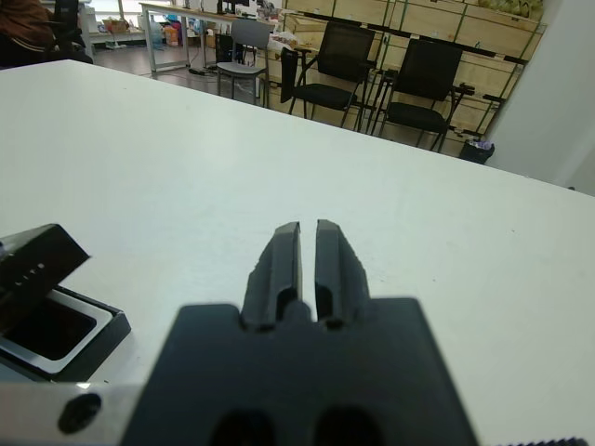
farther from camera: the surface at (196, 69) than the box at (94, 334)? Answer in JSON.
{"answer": true}
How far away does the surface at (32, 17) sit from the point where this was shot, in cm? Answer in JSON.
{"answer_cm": 154.3}
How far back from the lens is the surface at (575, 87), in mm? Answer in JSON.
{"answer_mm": 1982}
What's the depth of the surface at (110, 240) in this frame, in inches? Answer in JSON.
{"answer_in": 9.8}
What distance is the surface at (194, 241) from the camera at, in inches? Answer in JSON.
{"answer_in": 10.4}
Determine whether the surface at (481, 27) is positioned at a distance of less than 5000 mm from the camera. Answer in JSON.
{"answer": true}
